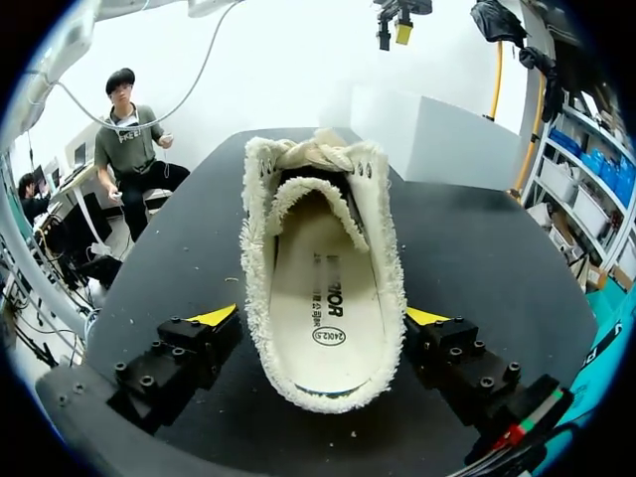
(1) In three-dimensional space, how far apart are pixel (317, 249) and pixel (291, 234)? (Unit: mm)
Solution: 23 mm
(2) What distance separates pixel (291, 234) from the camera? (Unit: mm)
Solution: 153 mm
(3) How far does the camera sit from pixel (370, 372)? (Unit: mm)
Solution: 80 mm
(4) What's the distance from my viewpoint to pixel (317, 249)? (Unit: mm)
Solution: 149 mm
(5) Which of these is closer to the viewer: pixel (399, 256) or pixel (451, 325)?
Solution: pixel (451, 325)
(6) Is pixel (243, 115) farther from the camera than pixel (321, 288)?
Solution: yes
